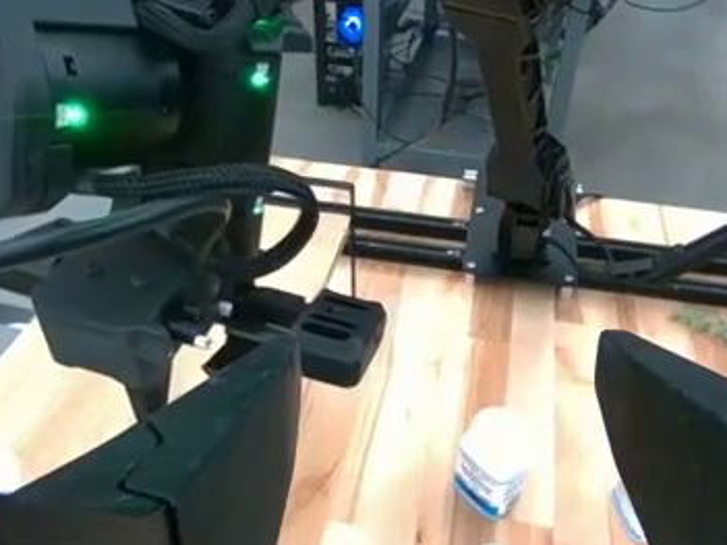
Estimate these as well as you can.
What distance is the spot at [491, 237] from the camera at, in cm? about 77.1 centimetres
The spot at [146, 475] nearer to the lens than the spot at [90, 320]? yep
Given 60 centimetres, is the spot at [591, 197] nearer the camera than that? nope
Taking depth into account, what's the distance between the spot at [703, 199] and the spot at [591, 197], in cm? about 184.4 centimetres
Need depth of the spot at [603, 98] from the camera. Answer in cm. about 309.5 centimetres
Estimate depth: the spot at [32, 173]. Answer in cm. about 20.8 centimetres
